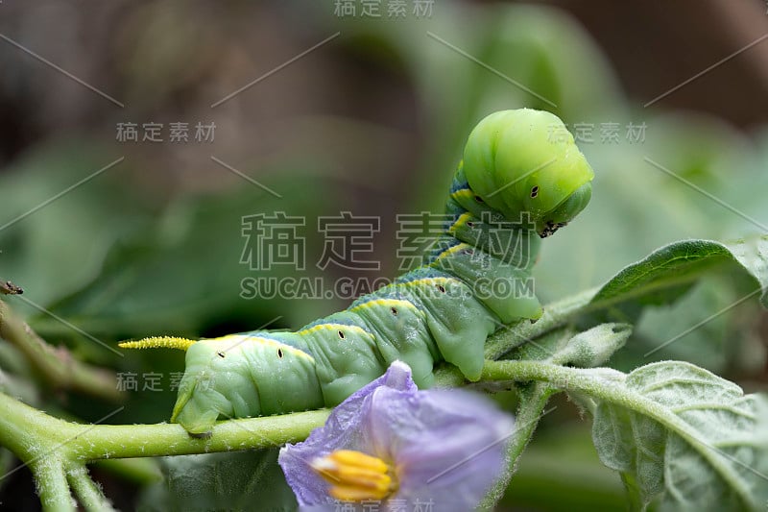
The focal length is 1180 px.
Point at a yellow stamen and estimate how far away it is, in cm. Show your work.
Pixel: (355, 475)
Endpoints: (311, 464), (396, 486)
Size in the image = sqrt((396 - 311)^2 + (486 - 464)^2) = 88 px
Real size: about 1.2 cm
Depth = focal length * real size / size in the image = 1180 * 1.2 / 88 = 16.1 cm
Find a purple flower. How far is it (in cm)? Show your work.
Pixel: (401, 450)
Endpoints: (280, 463), (511, 434)
Size in the image = sqrt((511 - 280)^2 + (463 - 434)^2) = 233 px
Real size: about 3.1 cm
Depth = focal length * real size / size in the image = 1180 * 3.1 / 233 = 15.7 cm
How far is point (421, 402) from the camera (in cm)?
15.5
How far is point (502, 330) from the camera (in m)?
0.182
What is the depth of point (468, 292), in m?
0.181
